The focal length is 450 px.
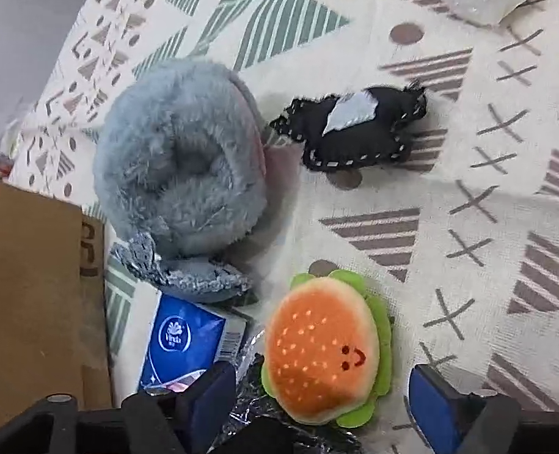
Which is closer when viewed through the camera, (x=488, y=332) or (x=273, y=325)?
(x=488, y=332)

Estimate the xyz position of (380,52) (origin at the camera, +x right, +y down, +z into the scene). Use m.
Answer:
(0.049, -0.088, 0.214)

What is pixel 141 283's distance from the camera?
27.9 cm

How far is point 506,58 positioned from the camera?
17.3 centimetres

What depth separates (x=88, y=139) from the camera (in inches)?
14.97

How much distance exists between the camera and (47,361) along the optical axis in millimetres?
239

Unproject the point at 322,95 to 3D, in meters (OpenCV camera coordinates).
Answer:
(0.021, -0.067, 0.226)

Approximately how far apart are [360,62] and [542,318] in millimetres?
150

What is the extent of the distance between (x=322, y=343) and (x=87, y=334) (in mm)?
185

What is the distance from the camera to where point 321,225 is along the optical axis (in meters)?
0.20

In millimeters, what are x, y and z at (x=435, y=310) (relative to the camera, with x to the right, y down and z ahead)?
(58, 31, 163)

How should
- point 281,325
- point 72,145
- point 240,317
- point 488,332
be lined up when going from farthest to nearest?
point 72,145
point 240,317
point 281,325
point 488,332

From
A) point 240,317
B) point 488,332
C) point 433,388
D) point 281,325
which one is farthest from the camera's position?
point 240,317

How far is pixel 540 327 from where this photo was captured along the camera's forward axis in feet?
0.43

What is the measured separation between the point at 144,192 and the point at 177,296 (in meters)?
0.05

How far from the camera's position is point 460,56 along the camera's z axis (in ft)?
0.61

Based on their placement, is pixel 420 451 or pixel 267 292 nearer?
pixel 420 451

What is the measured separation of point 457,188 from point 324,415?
99 millimetres

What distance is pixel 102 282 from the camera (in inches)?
12.28

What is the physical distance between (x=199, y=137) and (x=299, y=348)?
0.09 m

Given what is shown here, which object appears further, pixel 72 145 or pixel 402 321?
pixel 72 145

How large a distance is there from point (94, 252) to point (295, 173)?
0.19 m

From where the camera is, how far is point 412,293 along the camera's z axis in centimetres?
17.1
